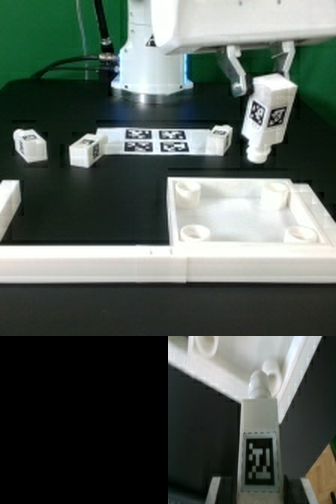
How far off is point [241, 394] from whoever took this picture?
23.0 centimeters
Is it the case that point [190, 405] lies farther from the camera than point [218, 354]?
Yep
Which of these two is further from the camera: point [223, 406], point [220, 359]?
Point [223, 406]
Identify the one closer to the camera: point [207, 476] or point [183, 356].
Point [183, 356]
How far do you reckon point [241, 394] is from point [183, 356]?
9.9 centimeters
